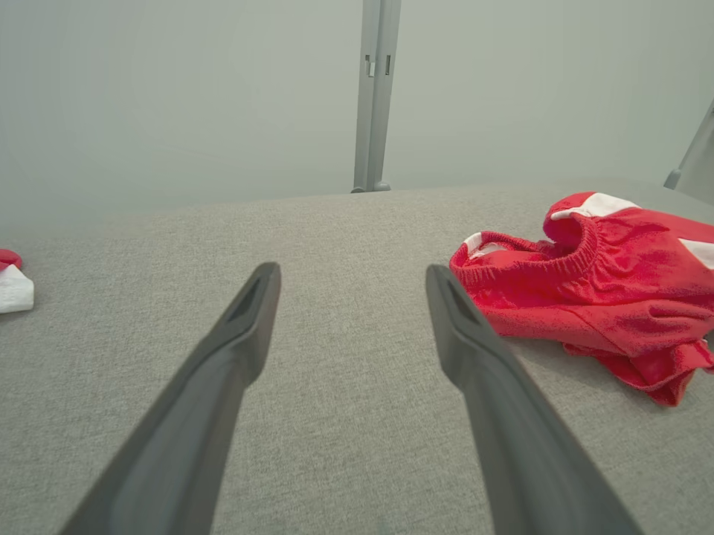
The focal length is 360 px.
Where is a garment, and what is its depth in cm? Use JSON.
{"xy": [644, 277], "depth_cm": 22.3}
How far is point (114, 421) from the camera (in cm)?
19.5
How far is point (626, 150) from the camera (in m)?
0.977
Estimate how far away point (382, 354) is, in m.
0.240
